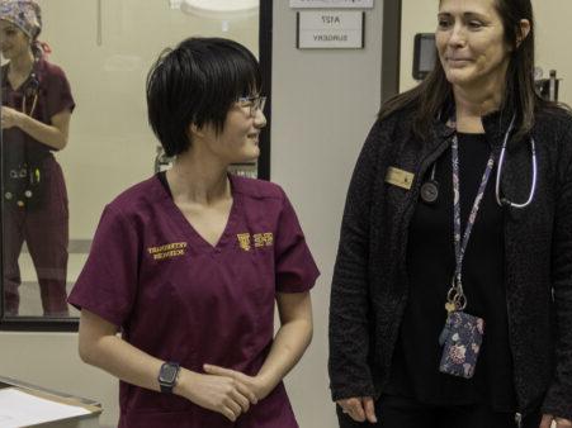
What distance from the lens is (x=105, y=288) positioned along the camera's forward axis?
139 cm

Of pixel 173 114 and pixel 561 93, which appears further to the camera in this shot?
pixel 561 93

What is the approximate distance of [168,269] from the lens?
140 cm

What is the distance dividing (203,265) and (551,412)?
2.27 feet

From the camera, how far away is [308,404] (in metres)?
3.01

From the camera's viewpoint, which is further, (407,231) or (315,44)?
(315,44)

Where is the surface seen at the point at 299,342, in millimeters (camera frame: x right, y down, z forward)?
(24, 223, 1493)

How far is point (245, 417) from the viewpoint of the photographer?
1442mm

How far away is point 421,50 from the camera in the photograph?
2.80 metres

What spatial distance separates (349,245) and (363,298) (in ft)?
0.35

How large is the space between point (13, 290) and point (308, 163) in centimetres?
119

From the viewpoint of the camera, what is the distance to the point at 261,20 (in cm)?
290

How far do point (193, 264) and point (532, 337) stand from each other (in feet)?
2.09

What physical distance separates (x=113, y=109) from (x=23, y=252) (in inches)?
24.4

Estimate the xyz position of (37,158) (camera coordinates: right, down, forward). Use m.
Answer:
(-0.91, -0.20, 3.20)

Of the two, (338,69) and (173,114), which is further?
(338,69)

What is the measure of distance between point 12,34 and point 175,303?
200cm

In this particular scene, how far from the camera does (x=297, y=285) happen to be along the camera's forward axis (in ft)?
4.95

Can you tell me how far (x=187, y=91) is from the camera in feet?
4.62

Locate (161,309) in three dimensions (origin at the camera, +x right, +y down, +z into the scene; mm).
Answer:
(-201, 155, 1404)

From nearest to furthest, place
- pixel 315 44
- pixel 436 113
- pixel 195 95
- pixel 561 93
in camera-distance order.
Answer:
pixel 195 95 → pixel 436 113 → pixel 315 44 → pixel 561 93

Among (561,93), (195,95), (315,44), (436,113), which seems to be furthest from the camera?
(561,93)

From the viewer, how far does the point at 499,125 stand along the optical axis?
1.60 m
